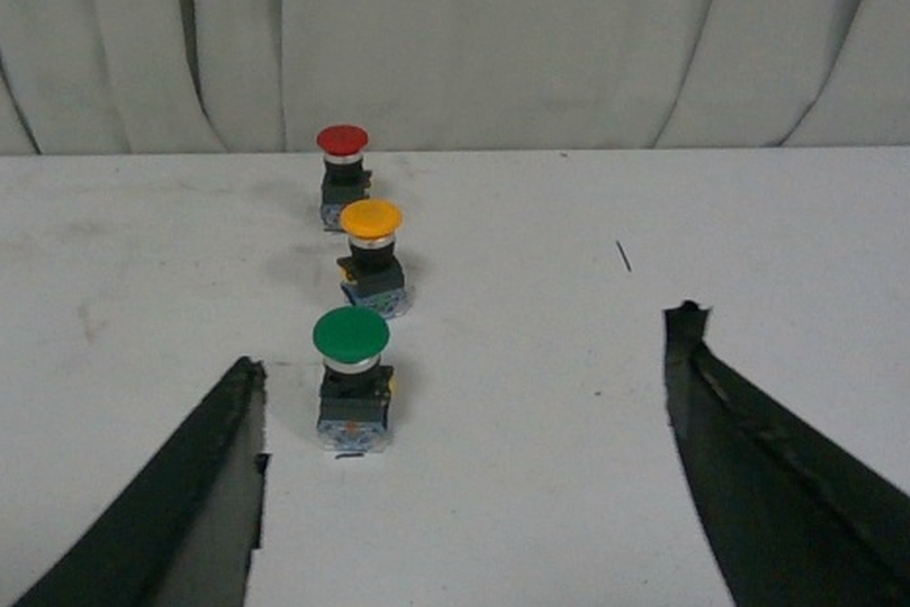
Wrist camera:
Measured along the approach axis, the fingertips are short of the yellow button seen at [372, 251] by 32 cm.
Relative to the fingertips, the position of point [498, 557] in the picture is lower.
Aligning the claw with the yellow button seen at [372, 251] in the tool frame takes 1 cm left and 20 cm down.
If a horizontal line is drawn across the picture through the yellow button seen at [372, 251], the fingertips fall below it.
